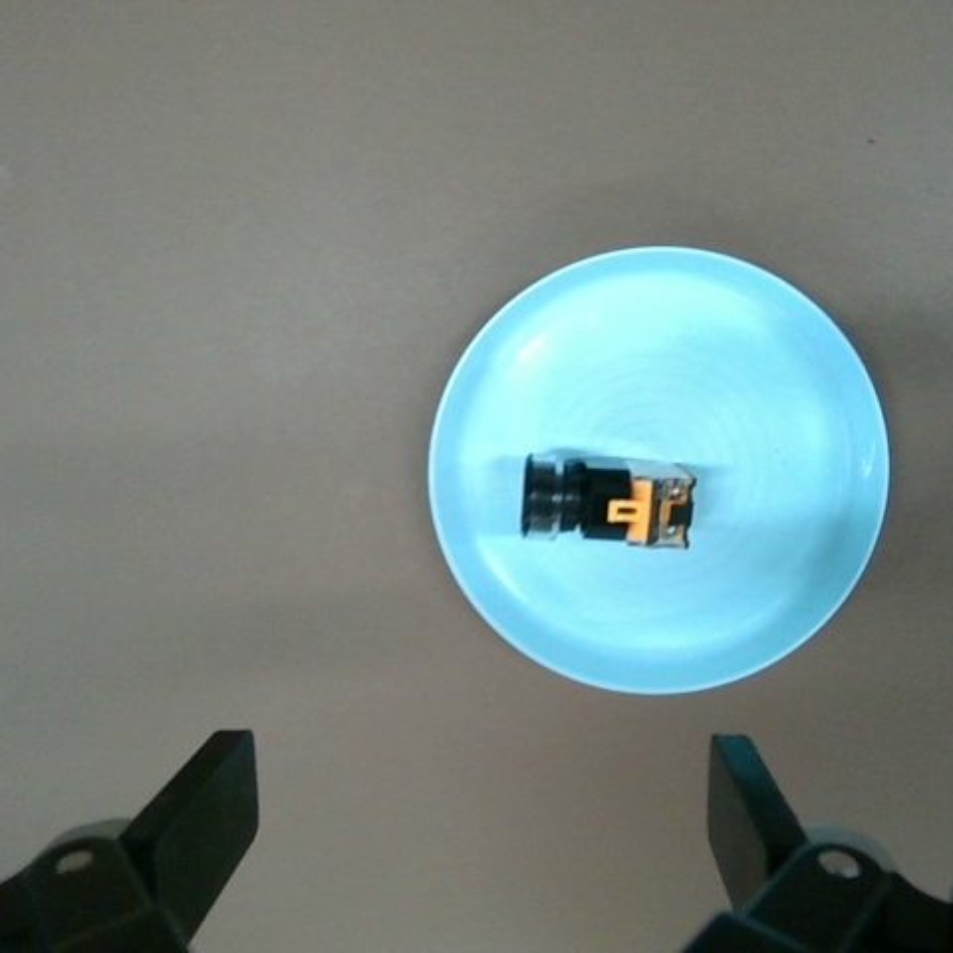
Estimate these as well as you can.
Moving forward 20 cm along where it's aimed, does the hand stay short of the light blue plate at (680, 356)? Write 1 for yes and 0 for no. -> 0
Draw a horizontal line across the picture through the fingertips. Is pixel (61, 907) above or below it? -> below
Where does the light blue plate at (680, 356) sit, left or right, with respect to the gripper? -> right
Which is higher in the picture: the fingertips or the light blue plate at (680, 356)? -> the light blue plate at (680, 356)
